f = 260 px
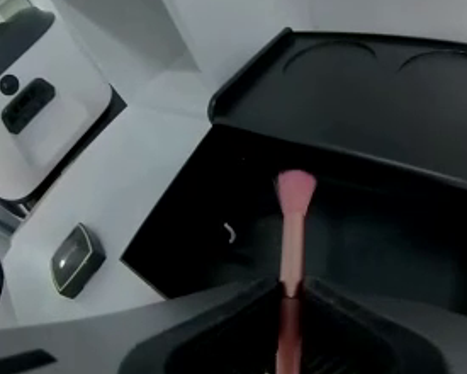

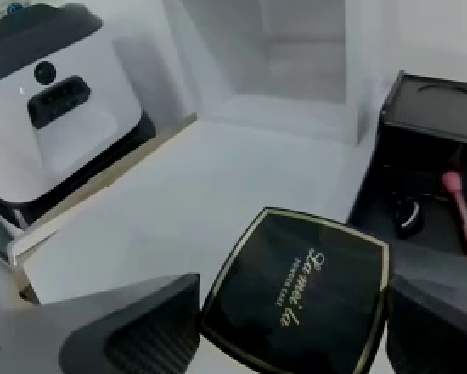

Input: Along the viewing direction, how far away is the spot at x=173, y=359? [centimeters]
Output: 9.1 cm
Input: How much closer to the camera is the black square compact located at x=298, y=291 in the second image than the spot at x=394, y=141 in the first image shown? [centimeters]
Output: 2.9 cm
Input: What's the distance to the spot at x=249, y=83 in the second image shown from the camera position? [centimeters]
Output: 51.7 cm
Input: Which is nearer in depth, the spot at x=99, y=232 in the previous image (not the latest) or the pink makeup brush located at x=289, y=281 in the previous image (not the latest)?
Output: the pink makeup brush located at x=289, y=281 in the previous image (not the latest)
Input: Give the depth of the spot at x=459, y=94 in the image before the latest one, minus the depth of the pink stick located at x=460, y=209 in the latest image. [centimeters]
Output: -5.7 cm
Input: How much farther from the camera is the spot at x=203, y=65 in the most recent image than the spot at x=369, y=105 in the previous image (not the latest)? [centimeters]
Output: 26.9 cm
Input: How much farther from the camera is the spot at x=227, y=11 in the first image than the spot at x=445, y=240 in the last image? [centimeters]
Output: 4.7 cm
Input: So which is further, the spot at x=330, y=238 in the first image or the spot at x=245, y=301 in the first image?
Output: the spot at x=330, y=238 in the first image
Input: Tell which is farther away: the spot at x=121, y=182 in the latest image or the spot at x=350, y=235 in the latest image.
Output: the spot at x=121, y=182 in the latest image
